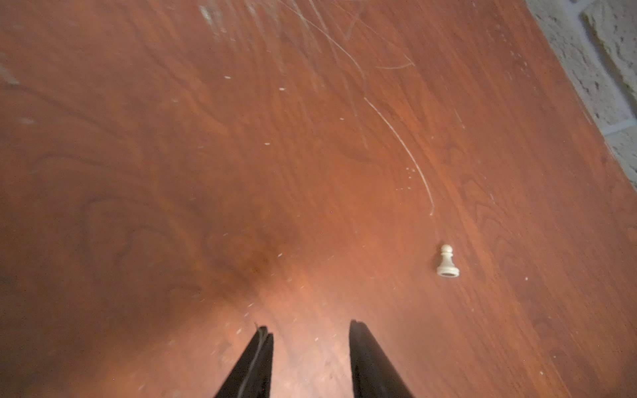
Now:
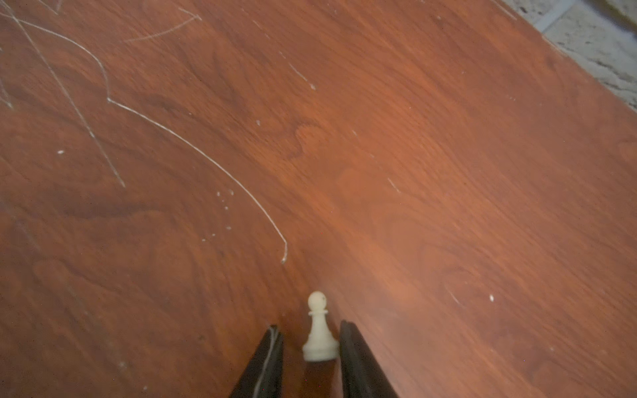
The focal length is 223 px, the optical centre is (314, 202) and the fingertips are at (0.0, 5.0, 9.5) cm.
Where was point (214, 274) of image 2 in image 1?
[399, 208]
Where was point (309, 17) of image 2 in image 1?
[470, 82]
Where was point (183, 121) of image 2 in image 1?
[397, 123]
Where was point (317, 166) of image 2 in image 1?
[456, 173]
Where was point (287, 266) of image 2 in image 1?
[432, 218]
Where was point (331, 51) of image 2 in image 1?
[477, 108]
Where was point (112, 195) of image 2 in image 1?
[360, 150]
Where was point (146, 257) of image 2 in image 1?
[371, 187]
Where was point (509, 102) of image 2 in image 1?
[569, 176]
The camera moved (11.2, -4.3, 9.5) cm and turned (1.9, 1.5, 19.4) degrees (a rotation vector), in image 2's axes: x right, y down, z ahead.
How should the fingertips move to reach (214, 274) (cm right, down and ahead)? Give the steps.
In image 1: (399, 208)
Lens distortion: small
With the camera's turn undone = (399, 208) rotated by (-1.9, -1.5, -19.4) degrees = (391, 188)
Disparity in x = 391 - 214 = 177 px
Pixels from centre = 391 - 314 = 77 px
Depth = (focal length * move right - pixels from centre * move ahead) / disparity = (223 * 11.2 - 77 * 9.5) / 177 = (2497.6 - 731.5) / 177 = 1766.1 / 177 = 10.0 cm
Right of the camera ~ -4.5 cm
Down from the camera ~ 3.0 cm
From the fingertips = (right, down, depth) - fingertips = (-4.5, 3.0, 10.0) - (0.0, 5.0, 9.5) = (-4.5, -2.0, 0.5) cm
Would the fingertips close on that exact spot? maybe
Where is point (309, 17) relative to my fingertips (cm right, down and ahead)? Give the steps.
In image 1: (470, 82)
Lens distortion: small
With the camera's turn undone = (470, 82) rotated by (-1.9, -1.5, -19.4) degrees = (413, 51)
Disparity in x = 413 - 309 = 104 px
Pixels from centre = 413 - 314 = 99 px
Depth = (focal length * move right - pixels from centre * move ahead) / disparity = (223 * 11.2 - 99 * 9.5) / 104 = (2497.6 - 940.5) / 104 = 1557.1 / 104 = 15.0 cm
Right of the camera ~ -0.4 cm
Down from the camera ~ -11.7 cm
From the fingertips = (right, down, depth) - fingertips = (-0.4, -11.7, 15.0) - (0.0, 5.0, 9.5) = (-0.4, -16.7, 5.5) cm
Would the fingertips close on that exact spot? no
